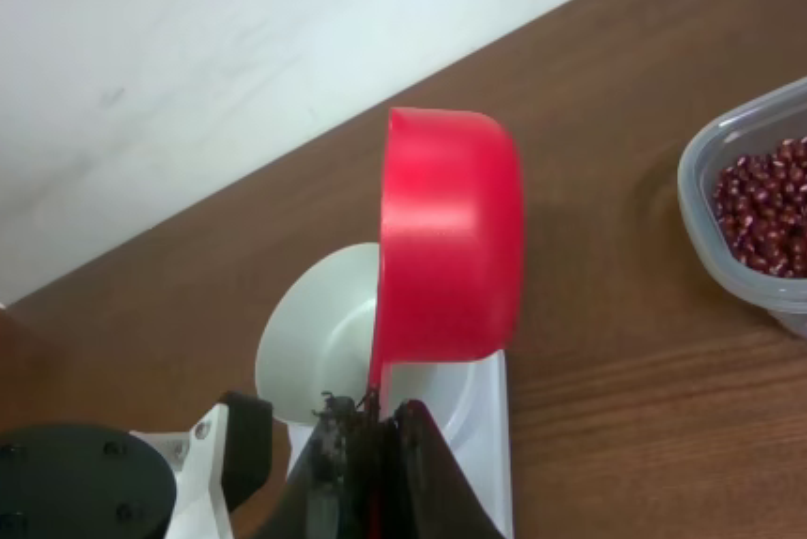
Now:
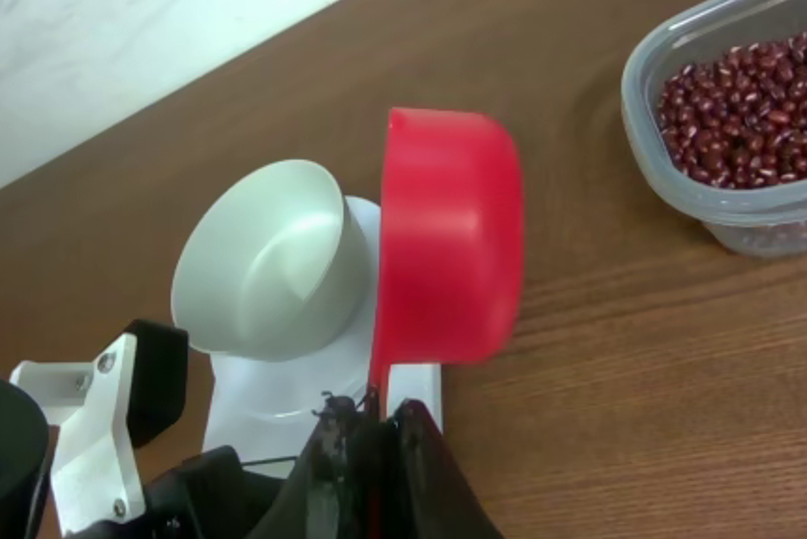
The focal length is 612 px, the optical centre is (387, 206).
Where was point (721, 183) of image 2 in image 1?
[779, 271]
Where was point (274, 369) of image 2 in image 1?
hidden
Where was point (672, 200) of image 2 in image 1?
[731, 287]
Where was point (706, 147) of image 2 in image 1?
[763, 236]
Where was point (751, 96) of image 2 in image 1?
[805, 187]
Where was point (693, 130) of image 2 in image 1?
[749, 219]
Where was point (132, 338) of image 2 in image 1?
[224, 408]
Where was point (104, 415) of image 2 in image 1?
[201, 478]
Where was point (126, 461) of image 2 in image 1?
[222, 519]
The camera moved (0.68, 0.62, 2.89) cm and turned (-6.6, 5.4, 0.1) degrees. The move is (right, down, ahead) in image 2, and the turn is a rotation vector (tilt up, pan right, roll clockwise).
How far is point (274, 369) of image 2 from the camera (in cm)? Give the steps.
Same point in image 1: hidden, so can't triangulate
Depth ~ 34.2 cm
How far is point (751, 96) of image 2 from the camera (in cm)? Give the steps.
Same point in image 1: (805, 187)
Lens distortion: small
Corrected for the turn = (805, 187) rotated by (6.6, -5.4, -0.1) degrees = (729, 118)
Disparity in x = 729 - 751 = -22 px
Pixels from centre = 729 - 387 = 342 px
Depth = (focal length * move right - pixels from centre * move ahead) / disparity = (612 * 0.68 - 342 * 2.89) / (-22) = (416.16 - 988.38) / (-22) = -572.22 / (-22) = 26.0 cm
